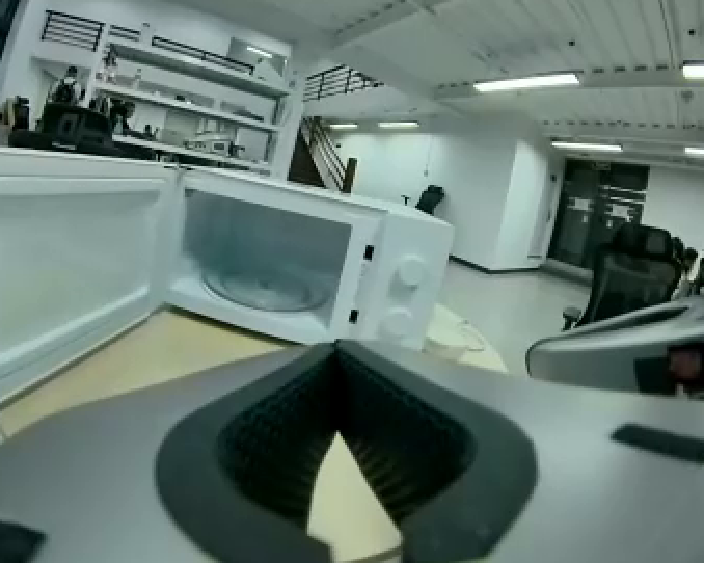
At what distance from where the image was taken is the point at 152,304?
0.48 meters

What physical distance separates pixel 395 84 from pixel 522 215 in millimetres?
3332

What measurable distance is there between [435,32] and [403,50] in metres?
0.72

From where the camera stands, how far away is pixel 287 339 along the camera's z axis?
55.0 cm

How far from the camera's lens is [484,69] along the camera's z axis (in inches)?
133.59

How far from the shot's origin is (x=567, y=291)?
205.28 inches

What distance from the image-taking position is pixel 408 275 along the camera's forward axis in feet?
1.43

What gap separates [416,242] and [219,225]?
18.53 inches

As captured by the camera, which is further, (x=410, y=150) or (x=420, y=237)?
(x=410, y=150)

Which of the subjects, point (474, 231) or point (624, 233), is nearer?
point (624, 233)

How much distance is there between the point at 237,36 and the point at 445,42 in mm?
4233

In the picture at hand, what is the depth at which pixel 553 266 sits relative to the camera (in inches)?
239.16

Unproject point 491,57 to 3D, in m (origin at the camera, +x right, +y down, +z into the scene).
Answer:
(1.758, -2.579, 2.961)

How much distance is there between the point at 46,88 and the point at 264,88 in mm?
4970

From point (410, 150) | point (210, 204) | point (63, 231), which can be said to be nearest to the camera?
point (63, 231)

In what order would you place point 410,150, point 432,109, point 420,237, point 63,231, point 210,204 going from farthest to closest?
point 410,150 > point 432,109 > point 210,204 > point 420,237 > point 63,231

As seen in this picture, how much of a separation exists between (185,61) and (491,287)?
5.04m

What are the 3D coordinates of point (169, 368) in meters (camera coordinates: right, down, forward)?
(-0.243, 0.130, 0.402)

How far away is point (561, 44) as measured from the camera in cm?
231.4

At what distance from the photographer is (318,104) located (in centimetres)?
582.8

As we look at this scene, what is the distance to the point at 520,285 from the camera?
5.21 meters

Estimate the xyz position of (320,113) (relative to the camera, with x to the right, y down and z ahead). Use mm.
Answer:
(-642, -3487, 5872)

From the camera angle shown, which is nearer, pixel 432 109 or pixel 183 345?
pixel 183 345
